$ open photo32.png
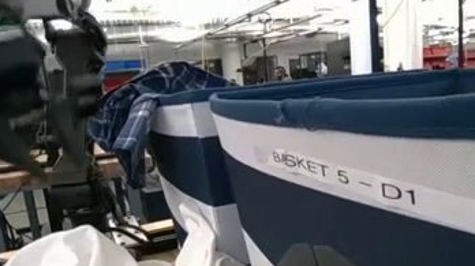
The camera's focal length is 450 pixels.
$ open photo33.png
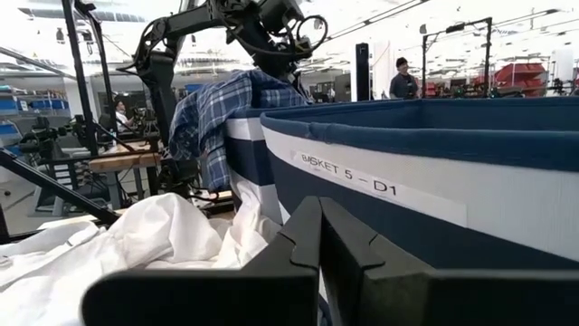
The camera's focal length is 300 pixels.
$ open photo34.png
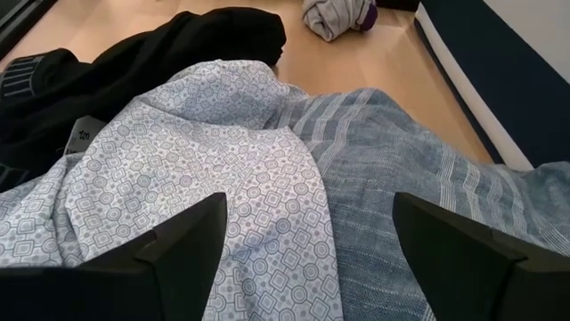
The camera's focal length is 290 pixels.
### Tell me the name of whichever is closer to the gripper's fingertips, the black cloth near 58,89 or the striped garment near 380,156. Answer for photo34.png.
The striped garment

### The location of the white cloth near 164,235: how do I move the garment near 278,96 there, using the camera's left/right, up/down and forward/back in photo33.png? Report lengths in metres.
0.161 metres to the left / 0.217 metres down / 0.076 metres back

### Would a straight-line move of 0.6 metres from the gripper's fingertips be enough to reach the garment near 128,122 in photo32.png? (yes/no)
Yes

